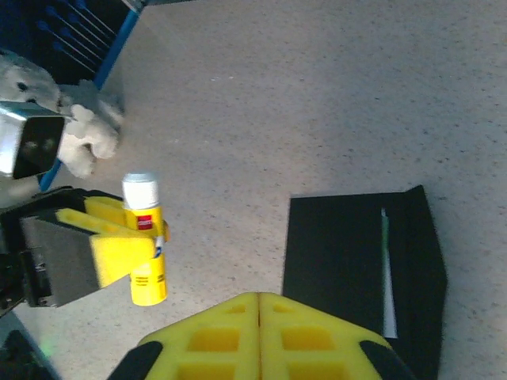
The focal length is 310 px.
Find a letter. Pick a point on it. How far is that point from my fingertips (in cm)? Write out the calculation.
Where the fingertips would meet: at (259, 308), depth ≈ 9.3 cm
Letter: at (386, 269), depth ≈ 29.8 cm
Forward = object depth − fingertip depth = 29.8 − 9.3 = 20.5 cm
Right of the fingertips ≈ 12.6 cm
Down from the fingertips ≈ 3.9 cm
Total distance = √(forward² + right² + down²) = √(20.5² + 12.6² + 3.9²) = 24.4 cm
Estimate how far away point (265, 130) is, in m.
0.43
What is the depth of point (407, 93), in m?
0.35
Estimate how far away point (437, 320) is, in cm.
24.8
